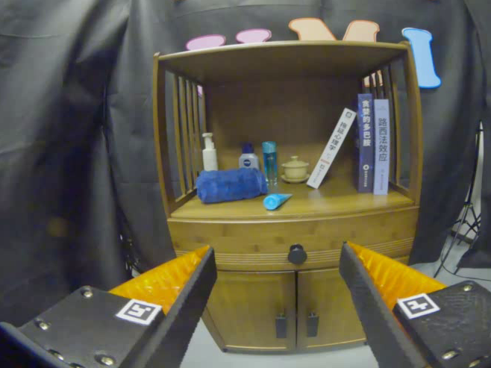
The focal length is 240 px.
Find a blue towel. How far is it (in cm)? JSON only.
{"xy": [227, 185], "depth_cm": 57.2}
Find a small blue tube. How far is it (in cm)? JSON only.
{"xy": [274, 200], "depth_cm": 49.9}
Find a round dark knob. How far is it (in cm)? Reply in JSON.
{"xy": [297, 254], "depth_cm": 45.9}
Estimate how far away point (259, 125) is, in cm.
81.2
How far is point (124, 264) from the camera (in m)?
0.691
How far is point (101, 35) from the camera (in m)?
0.599
